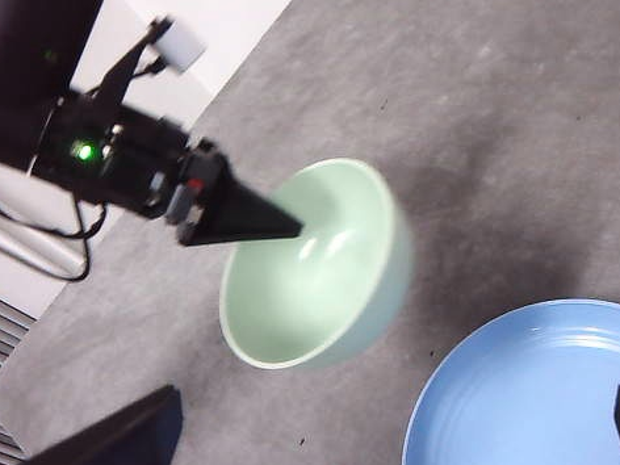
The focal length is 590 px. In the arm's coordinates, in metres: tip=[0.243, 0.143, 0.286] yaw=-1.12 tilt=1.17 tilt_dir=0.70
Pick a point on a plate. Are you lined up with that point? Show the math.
Plate: at (572, 447)
Going straight down, the gripper lands: below the picture
Error right in the picture ≈ -0.021 m
Error up in the picture ≈ 0.096 m
Picture right, in the arm's axes = (cos(yaw), sin(yaw)) = (cos(-1.12), sin(-1.12)) = (0.436, -0.900)
Picture up, in the arm's axes = (-sin(yaw), cos(yaw)) = (0.900, 0.436)
Move = error right × picture right + error up × picture up = -0.021 × (0.436, -0.900) + 0.096 × (0.900, 0.436) = (0.077, 0.061) m
New position = tip + move = (0.243, 0.143) + (0.077, 0.061) = (0.320, 0.204) m
Distance to move = √(0.077² + 0.061²) = 0.098 m
Lined up (within 0.02 m)? 0.098 ≥ 0.02, so no
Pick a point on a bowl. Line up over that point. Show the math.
Bowl: at (323, 277)
Going straight down, the gripper lands: below the picture
Error right in the picture ≈ -0.149 m
Error up in the picture ≈ 0.212 m
Picture right, in the arm's axes = (cos(yaw), sin(yaw)) = (cos(-1.12), sin(-1.12)) = (0.436, -0.900)
Picture up, in the arm's axes = (-sin(yaw), cos(yaw)) = (0.900, 0.436)
Move = error right × picture right + error up × picture up = -0.149 × (0.436, -0.900) + 0.212 × (0.900, 0.436) = (0.126, 0.227) m
New position = tip + move = (0.243, 0.143) + (0.126, 0.227) = (0.369, 0.370) m
Distance to move = √(0.126² + 0.227²) = 0.260 m
Lined up to begin with (within 0.02 m)? 0.260 ≥ 0.02, so no
